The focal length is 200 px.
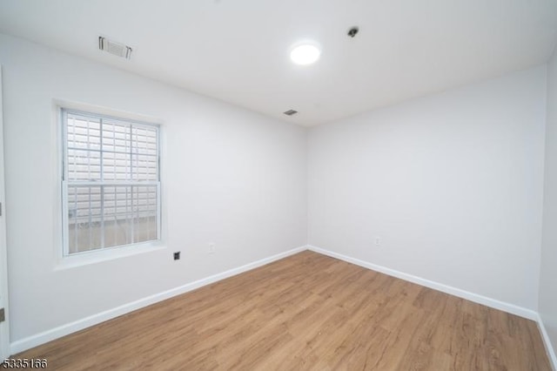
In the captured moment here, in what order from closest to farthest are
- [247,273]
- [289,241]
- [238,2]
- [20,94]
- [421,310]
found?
[238,2]
[20,94]
[421,310]
[247,273]
[289,241]

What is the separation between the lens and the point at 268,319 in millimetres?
2051

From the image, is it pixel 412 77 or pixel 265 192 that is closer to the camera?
pixel 412 77

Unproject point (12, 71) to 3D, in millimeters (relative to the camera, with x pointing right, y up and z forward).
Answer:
(-2104, 899, 1620)

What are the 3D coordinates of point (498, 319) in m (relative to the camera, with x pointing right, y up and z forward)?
(2.21, -1.34, 2.06)

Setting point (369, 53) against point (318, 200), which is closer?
point (369, 53)

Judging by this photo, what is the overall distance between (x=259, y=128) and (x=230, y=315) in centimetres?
260

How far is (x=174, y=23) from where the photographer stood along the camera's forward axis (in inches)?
60.3

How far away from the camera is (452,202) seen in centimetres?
250

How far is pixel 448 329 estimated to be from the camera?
1.92m

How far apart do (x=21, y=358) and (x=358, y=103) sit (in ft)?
13.9

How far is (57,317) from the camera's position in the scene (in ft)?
5.88

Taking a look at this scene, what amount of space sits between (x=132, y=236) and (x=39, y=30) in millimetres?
1937

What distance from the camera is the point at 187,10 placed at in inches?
55.8

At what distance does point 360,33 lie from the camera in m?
1.60

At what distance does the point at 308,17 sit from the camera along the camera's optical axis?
146 cm

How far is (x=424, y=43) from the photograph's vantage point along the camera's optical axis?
1.70 m

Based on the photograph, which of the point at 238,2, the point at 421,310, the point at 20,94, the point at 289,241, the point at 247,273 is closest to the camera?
the point at 238,2

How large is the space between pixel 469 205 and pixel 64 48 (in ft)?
14.3

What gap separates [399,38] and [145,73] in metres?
2.45

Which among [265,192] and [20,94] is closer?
[20,94]

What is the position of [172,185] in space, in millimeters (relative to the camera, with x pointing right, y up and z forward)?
(-1268, 5, 2455)

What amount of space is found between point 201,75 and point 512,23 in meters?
2.64
